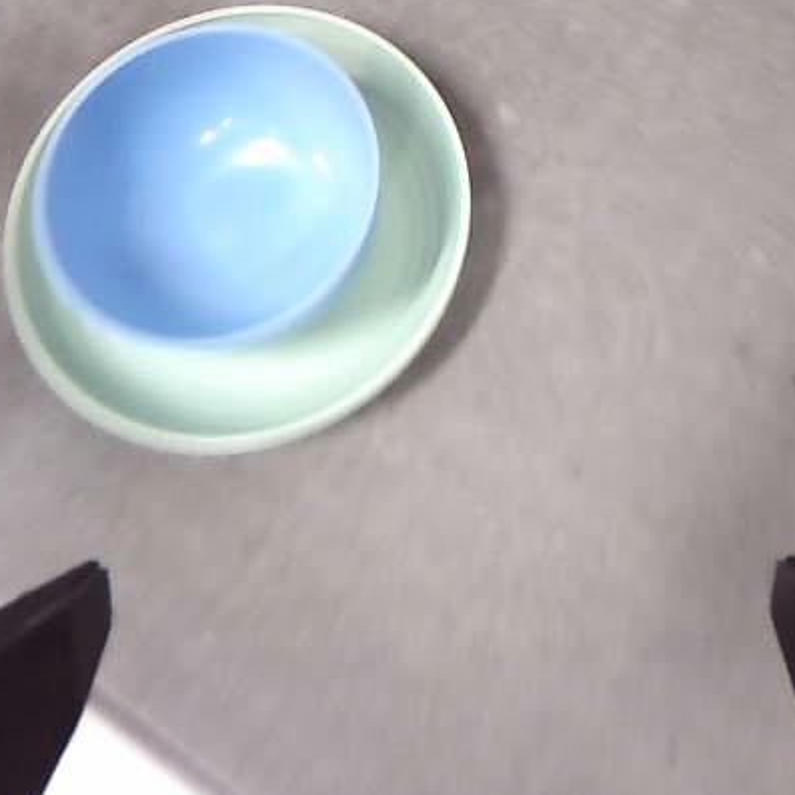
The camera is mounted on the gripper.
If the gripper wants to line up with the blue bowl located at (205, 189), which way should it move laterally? left
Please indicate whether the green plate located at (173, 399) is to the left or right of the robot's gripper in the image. left
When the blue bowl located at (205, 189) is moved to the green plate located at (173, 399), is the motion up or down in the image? down
